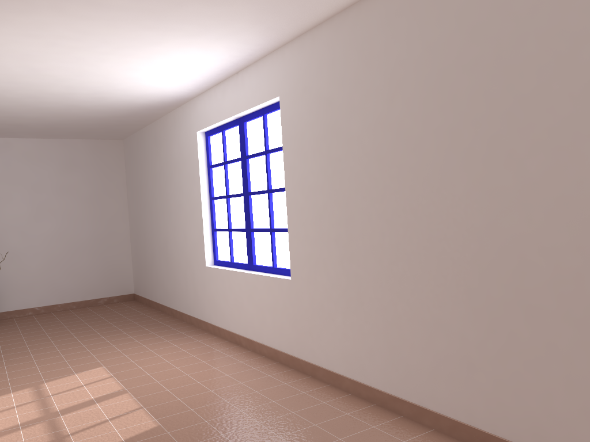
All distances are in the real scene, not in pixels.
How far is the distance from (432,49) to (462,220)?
2.95 feet

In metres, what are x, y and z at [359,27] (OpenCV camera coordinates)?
(0.39, -1.18, 3.13)

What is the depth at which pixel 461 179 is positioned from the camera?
8.39 feet

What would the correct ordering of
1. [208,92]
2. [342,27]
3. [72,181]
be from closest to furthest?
[342,27] < [208,92] < [72,181]

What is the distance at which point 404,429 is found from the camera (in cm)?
283

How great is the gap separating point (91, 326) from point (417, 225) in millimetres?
4761

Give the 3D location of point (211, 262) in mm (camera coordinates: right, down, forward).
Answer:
(-893, 448, 5480)

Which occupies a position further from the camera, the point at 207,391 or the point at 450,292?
the point at 207,391

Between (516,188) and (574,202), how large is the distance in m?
0.27

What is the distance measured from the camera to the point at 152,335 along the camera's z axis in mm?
5470

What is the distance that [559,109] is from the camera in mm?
2113

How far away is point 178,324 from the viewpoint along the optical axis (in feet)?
19.6

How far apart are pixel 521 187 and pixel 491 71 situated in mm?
562

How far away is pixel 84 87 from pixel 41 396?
2683mm

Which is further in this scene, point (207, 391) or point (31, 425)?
point (207, 391)

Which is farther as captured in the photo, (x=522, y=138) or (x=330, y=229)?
(x=330, y=229)

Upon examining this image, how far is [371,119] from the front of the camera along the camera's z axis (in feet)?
10.1

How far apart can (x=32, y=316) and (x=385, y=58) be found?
6.27 m

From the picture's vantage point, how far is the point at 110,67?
4.13 m

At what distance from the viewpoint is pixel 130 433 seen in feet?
9.87

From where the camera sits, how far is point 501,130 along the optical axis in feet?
7.70

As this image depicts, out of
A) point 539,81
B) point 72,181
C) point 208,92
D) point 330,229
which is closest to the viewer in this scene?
point 539,81

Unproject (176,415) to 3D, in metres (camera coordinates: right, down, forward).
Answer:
(-0.75, 1.23, 3.23)
